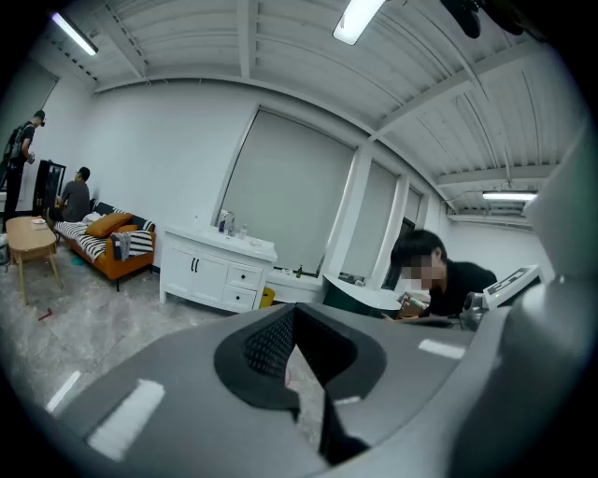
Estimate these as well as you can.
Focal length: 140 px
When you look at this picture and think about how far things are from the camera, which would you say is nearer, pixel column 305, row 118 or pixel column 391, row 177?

pixel column 305, row 118

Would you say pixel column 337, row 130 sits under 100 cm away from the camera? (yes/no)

no

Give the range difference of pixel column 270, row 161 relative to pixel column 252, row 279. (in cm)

49 cm

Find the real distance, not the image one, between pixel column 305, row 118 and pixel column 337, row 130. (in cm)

49 cm

